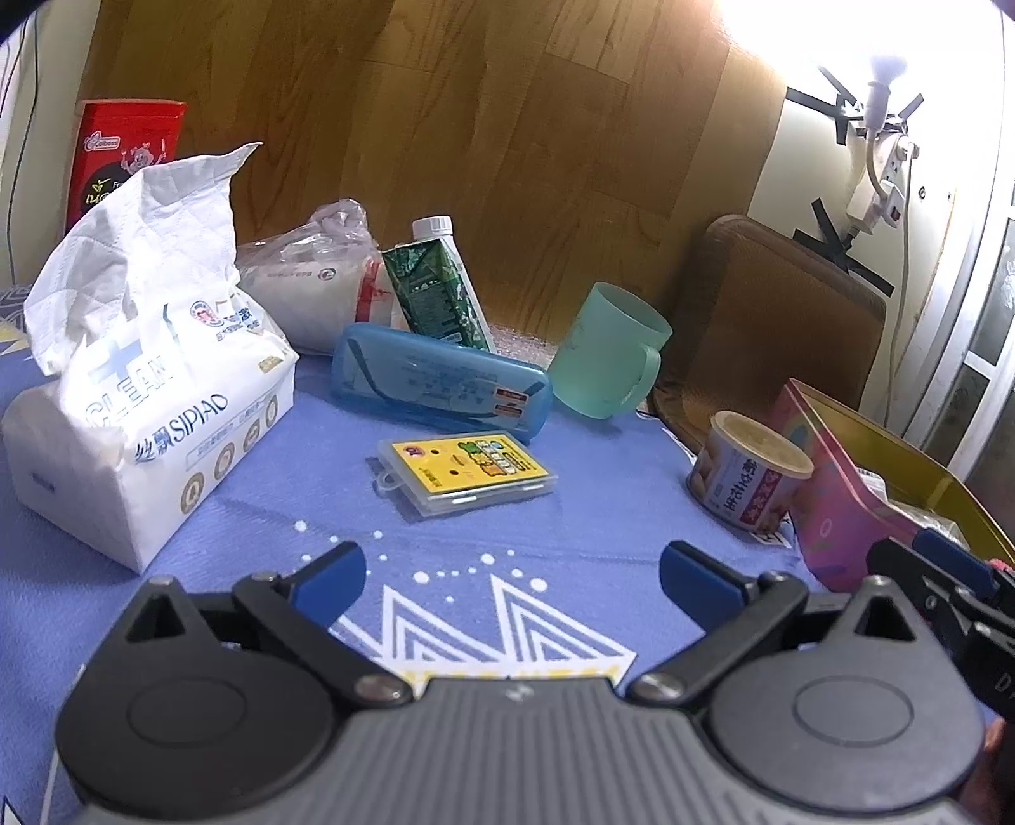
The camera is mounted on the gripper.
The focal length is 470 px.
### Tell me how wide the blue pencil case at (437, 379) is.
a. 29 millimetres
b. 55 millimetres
b

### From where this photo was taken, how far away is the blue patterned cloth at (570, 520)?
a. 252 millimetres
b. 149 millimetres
a

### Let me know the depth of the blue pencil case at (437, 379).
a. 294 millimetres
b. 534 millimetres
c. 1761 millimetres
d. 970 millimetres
a

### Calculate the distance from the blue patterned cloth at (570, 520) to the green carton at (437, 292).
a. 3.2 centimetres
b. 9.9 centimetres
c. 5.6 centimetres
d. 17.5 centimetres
d

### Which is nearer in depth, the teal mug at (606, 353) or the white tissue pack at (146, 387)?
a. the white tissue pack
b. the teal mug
a

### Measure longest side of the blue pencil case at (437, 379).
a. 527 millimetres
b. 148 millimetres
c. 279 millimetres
b

